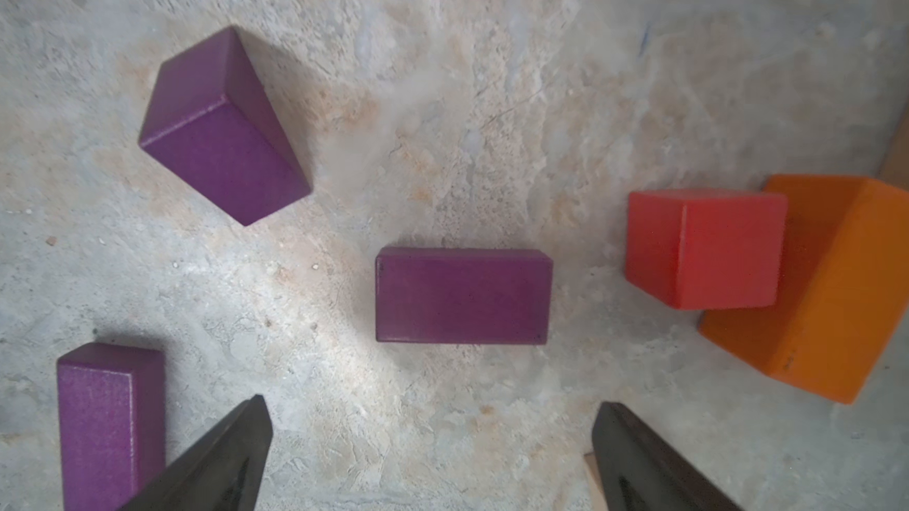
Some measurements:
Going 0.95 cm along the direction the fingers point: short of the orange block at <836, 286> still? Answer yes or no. Yes.
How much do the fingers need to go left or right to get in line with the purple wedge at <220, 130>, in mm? left by 61
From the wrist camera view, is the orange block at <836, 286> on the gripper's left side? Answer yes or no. No.
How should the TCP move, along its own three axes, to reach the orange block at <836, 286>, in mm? right by 117, then up by 25, then forward by 20
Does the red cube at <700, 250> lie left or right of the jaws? right
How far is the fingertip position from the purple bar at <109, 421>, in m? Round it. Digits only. 0.12
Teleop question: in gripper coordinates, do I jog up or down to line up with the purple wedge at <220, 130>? up
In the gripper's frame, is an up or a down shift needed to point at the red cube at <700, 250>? up
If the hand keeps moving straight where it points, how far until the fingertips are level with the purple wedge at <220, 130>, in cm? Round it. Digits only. 4
